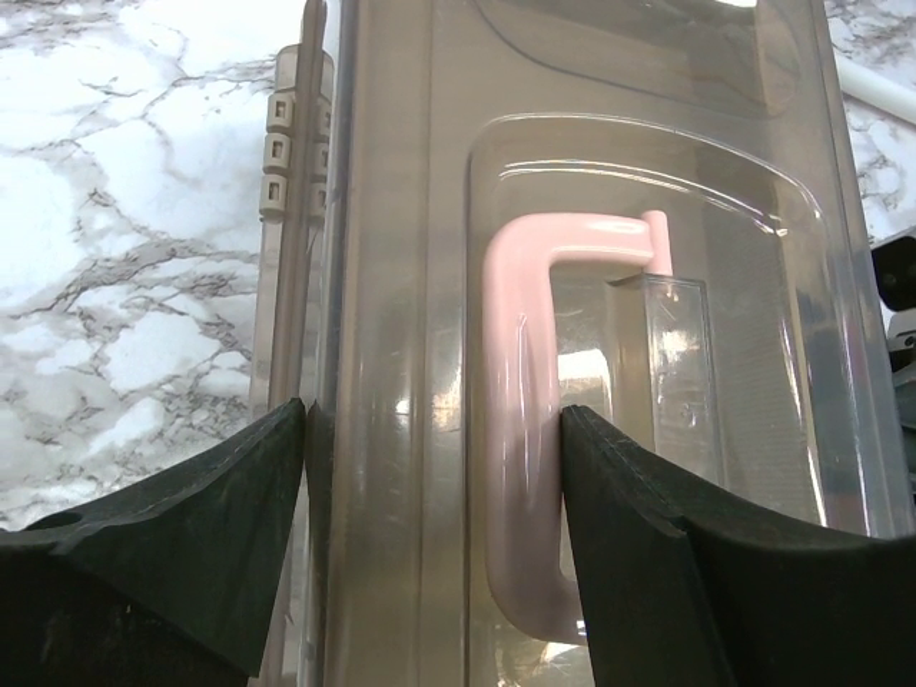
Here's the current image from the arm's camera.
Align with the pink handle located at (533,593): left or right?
Right, I think.
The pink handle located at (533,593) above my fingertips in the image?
No.
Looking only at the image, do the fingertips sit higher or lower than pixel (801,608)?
In the image, the fingertips appear higher than pixel (801,608).
